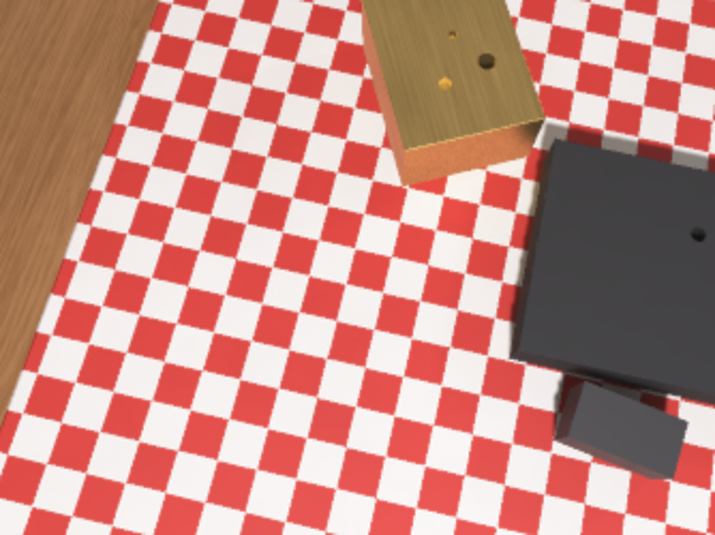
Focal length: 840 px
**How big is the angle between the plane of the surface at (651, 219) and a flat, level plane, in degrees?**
0

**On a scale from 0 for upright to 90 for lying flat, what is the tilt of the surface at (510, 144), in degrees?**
0

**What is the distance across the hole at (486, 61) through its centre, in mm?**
10

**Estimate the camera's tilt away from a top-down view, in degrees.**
14

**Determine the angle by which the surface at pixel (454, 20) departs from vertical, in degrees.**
89

